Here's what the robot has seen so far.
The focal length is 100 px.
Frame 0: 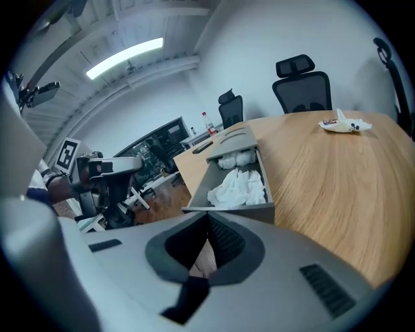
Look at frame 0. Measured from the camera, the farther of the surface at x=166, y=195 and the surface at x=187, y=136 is the surface at x=187, y=136.
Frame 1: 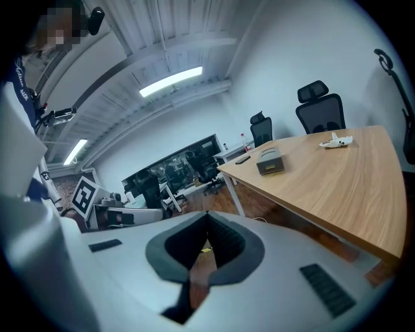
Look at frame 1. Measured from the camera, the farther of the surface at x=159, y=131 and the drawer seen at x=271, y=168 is the surface at x=159, y=131.
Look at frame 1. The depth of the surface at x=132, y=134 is 2.6 m.
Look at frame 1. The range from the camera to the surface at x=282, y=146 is 0.7 m.
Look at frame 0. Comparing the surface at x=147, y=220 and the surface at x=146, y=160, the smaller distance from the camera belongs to the surface at x=147, y=220.
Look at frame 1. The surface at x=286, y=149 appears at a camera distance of 0.6 m.
